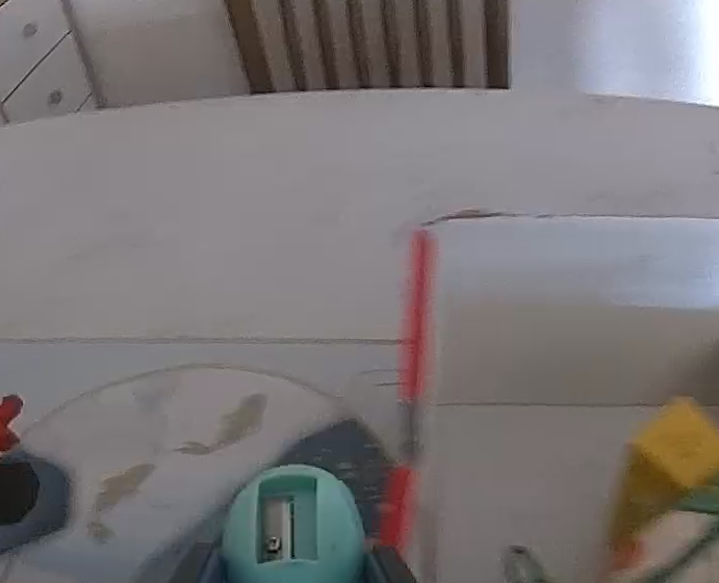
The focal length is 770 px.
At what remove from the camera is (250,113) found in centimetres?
63.2

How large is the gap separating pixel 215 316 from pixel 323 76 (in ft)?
2.928

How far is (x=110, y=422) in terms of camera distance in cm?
39.2

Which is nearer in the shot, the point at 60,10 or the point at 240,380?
the point at 240,380

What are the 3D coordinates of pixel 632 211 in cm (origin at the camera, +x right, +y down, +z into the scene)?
(17.5, -5.4, 47.5)

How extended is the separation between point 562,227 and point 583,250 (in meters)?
0.014

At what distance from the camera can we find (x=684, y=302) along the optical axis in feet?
1.033

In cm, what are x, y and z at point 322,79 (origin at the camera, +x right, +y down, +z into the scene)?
(-5.8, -35.5, 125.9)

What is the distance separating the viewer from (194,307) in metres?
0.456

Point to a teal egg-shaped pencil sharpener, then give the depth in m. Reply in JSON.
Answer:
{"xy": [293, 540], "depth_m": 0.135}

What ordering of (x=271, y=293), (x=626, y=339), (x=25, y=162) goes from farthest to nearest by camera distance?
(x=25, y=162), (x=271, y=293), (x=626, y=339)

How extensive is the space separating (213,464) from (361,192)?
0.229m

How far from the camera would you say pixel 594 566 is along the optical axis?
0.295 m

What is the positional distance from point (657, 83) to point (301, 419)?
1127mm

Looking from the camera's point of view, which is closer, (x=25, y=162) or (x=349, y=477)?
(x=349, y=477)

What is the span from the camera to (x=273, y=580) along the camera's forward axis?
12.9cm

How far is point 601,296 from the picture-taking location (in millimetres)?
319

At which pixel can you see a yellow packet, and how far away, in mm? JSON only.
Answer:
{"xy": [676, 453], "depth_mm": 252}

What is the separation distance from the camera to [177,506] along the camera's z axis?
347mm
